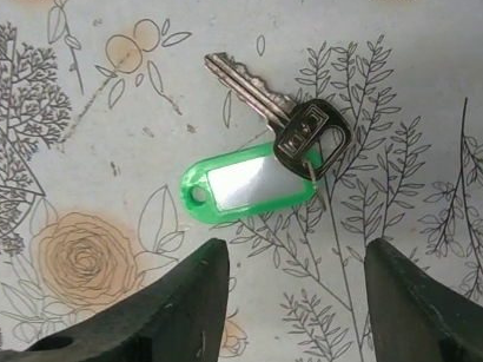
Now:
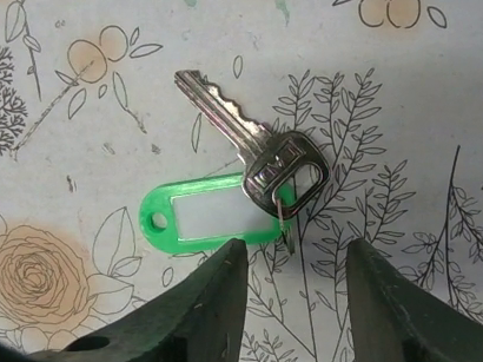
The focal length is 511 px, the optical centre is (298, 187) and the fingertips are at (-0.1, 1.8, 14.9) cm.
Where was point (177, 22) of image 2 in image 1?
[203, 11]
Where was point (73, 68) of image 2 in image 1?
[111, 62]
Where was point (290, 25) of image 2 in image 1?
[305, 3]
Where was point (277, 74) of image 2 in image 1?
[297, 49]
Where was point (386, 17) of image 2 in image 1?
out of view
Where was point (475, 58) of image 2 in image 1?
[473, 17]
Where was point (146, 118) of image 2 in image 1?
[181, 100]
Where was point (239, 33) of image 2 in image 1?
[260, 15]
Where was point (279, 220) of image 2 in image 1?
[311, 182]
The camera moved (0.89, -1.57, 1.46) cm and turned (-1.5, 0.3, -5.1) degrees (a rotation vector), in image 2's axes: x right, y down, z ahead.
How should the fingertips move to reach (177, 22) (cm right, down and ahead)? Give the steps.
Match in image 1: (203, 11)
Lens distortion: small
Corrected for the turn = (203, 11) rotated by (1.5, -0.3, 5.1) degrees = (216, -12)
Disparity in x = 216 − 177 = 39 px
Pixels from centre = 216 − 298 = -82 px
Depth = (focal length × move right − pixels from centre × move ahead) / disparity = (511 × 0.89 − (-82) × 1.46) / 39 = (454.79 − (-119.72)) / 39 = 574.51 / 39 = 14.7 cm
Right of the camera = (x − centre x) × depth / focal length = (177 − 298) × 14.7 / 511 = -3.5 cm
Down from the camera = (y − centre y) × depth / focal length = (22 − 187) × 14.7 / 511 = -4.7 cm
From the fingertips = (right, down, depth) − fingertips = (-3.5, -4.7, 14.7) − (-0.1, 1.8, 14.9) = (-3.4, -6.5, -0.2) cm
Would closing now pinch that exact spot? no
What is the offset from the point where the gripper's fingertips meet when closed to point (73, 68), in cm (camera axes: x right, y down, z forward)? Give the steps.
Match in image 1: (111, 62)
Lens distortion: small
Corrected for the turn = (111, 62) rotated by (1.5, -0.3, 5.1) degrees = (119, 31)
Disparity in x = 119 − 73 = 46 px
Pixels from centre = 119 − 298 = -179 px
Depth = (focal length × move right − pixels from centre × move ahead) / disparity = (511 × 0.89 − (-179) × 1.46) / 46 = (454.79 − (-261.34)) / 46 = 716.13 / 46 = 15.6 cm
Right of the camera = (x − centre x) × depth / focal length = (73 − 298) × 15.6 / 511 = -6.9 cm
Down from the camera = (y − centre y) × depth / focal length = (68 − 187) × 15.6 / 511 = -3.6 cm
From the fingertips = (right, down, depth) − fingertips = (-6.9, -3.6, 15.6) − (-0.1, 1.8, 14.9) = (-6.8, -5.4, 0.7) cm
Would closing now pinch that exact spot? no
